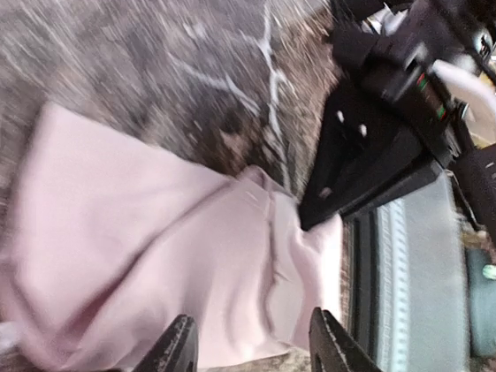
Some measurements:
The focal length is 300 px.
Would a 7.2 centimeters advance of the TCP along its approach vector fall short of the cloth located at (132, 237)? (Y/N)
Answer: N.
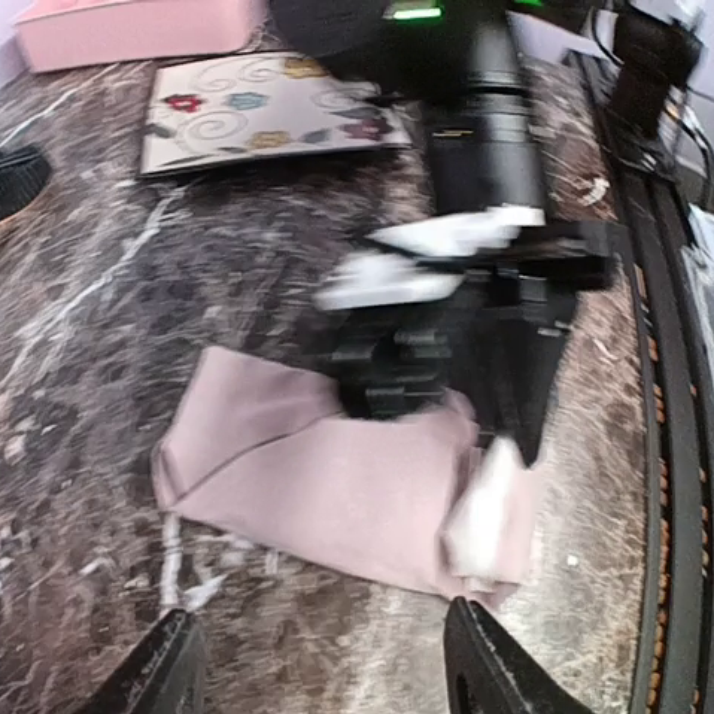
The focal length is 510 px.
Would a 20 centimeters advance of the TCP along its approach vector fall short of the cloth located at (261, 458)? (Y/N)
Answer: N.
